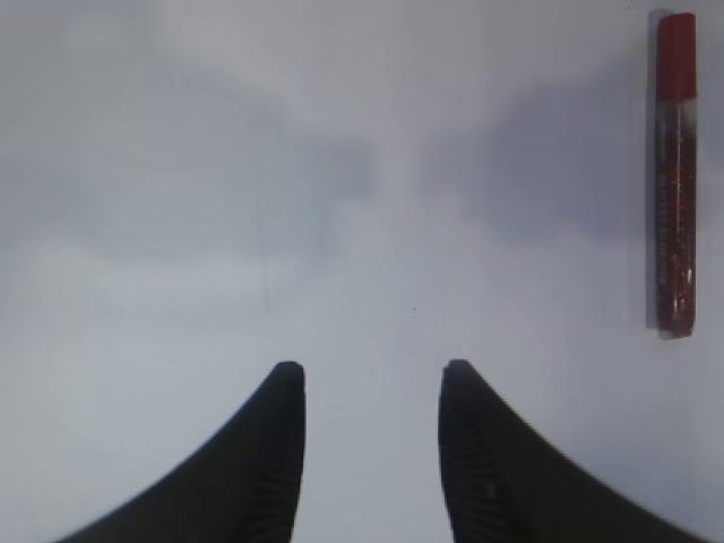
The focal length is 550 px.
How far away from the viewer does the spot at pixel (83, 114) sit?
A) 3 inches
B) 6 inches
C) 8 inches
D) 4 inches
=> C)
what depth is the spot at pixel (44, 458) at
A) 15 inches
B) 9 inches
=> B)
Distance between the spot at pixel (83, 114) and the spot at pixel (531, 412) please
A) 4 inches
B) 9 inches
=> B)
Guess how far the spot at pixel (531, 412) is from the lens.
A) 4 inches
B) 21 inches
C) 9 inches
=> C)
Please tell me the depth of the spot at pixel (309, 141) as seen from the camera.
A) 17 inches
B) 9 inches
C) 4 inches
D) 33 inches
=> B)
